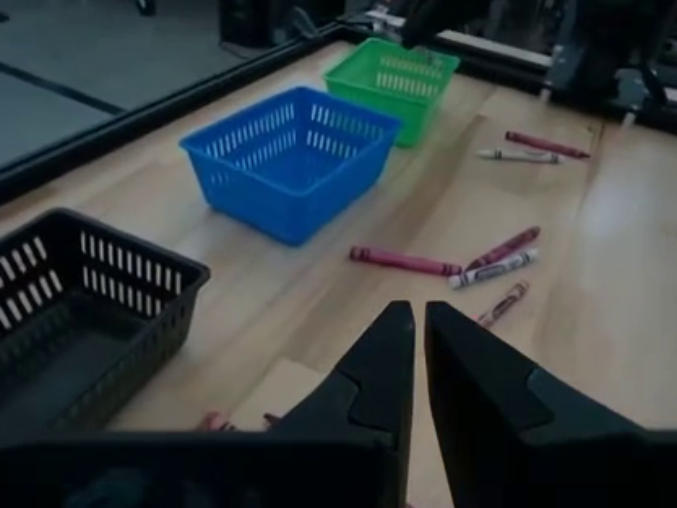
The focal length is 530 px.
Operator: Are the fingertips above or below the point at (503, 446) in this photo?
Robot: above
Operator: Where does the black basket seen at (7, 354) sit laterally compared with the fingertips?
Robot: 21.3 centimetres to the left
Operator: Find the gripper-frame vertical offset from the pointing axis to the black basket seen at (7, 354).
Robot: 10.3 centimetres down
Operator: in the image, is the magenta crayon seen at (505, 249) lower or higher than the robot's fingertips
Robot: higher
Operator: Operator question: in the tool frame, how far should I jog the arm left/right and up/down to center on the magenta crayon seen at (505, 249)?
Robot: 9.0 centimetres to the right and 9.6 centimetres down
